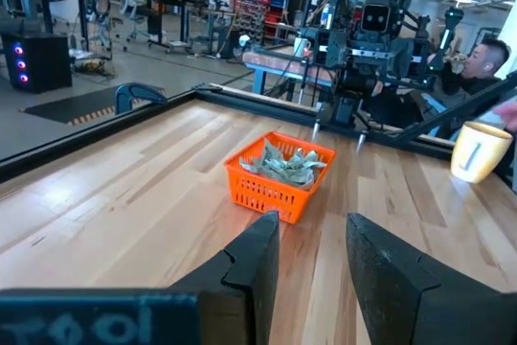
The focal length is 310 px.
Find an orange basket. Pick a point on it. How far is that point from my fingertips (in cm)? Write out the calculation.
Where the fingertips would meet: pixel (317, 229), depth ≈ 11.0 cm
Orange basket: pixel (259, 193), depth ≈ 36.9 cm
Ahead = object depth - fingertip depth = 36.9 - 11.0 = 25.9 cm
Right of the fingertips ≈ -4.4 cm
Down from the fingertips ≈ 0.2 cm
Total distance = sqrt(ahead^2 + right^2 + down^2) = sqrt(25.9^2 + (-4.4)^2 + 0.2^2) = 26.3 cm
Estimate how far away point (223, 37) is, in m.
4.374
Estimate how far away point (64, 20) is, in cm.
358.1
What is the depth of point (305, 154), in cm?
48.0
